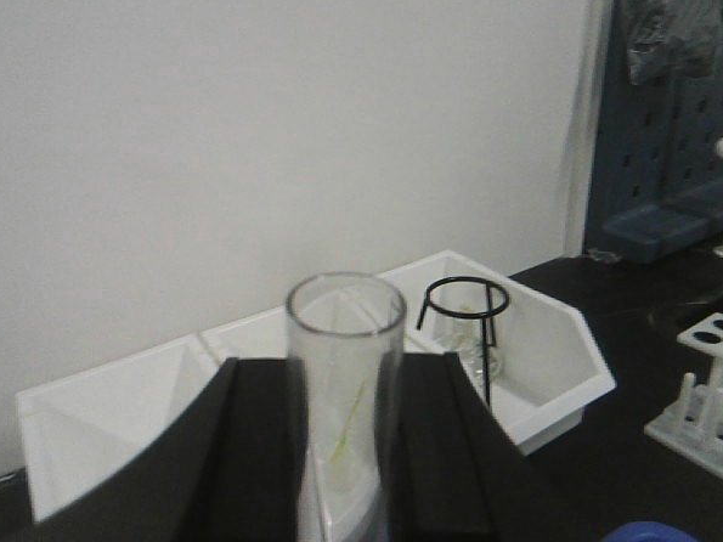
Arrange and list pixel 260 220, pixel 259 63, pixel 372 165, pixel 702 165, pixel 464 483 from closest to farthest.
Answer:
pixel 464 483 < pixel 259 63 < pixel 260 220 < pixel 372 165 < pixel 702 165

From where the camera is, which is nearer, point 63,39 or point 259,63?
point 63,39

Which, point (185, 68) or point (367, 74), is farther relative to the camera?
point (367, 74)

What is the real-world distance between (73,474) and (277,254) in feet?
0.95

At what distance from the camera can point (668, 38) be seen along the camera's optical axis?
0.77 m

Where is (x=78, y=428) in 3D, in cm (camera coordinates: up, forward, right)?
(-14.0, 53.9, -25.1)

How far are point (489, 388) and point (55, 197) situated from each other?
16.77 inches

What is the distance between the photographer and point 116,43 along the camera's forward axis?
506 millimetres

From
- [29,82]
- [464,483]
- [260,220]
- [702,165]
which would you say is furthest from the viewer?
[702,165]

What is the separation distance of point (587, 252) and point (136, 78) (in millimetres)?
697

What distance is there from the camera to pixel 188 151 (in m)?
0.57

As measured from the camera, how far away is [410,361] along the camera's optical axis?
0.377 ft

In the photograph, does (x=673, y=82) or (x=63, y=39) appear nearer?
(x=63, y=39)

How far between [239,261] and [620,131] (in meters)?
0.58

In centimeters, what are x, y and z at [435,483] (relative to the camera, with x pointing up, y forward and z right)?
(-2.8, 8.1, 1.0)

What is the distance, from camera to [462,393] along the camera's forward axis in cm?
10.4

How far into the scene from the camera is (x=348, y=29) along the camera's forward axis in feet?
2.04

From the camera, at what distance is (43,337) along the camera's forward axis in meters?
0.56

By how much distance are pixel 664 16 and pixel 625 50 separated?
0.187ft

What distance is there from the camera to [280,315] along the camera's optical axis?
2.055ft

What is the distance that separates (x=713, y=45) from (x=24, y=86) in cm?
82.5

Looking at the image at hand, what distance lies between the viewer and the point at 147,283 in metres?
0.60

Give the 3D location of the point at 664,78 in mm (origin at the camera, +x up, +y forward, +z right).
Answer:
(279, 882, 437)
